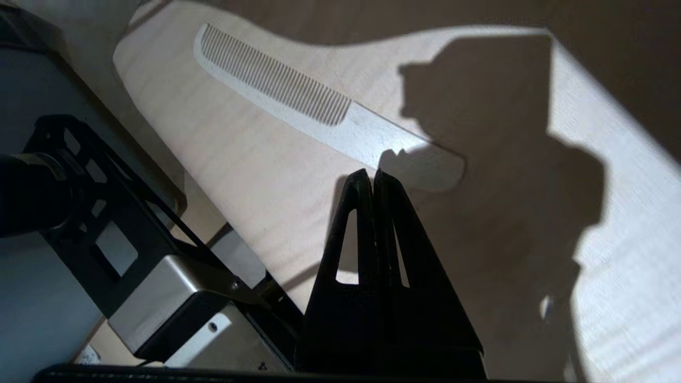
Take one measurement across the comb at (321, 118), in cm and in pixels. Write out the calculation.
Real size ≈ 2.7 cm
Endpoints: (312, 137), (336, 91)
Size in the image = √((336 − 312)² + (137 − 91)²) = 52 px
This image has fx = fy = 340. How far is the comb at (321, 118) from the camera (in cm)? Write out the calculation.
Distance from the camera = focal length × real size / size in the image = 340 × 2.7 / 52 = 17.7 cm
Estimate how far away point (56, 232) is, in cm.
39.5
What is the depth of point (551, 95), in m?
0.142
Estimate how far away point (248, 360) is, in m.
0.339
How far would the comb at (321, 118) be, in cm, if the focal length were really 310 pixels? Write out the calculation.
Distance from the camera = focal length × real size / size in the image = 310 × 2.7 / 52 = 16.1 cm
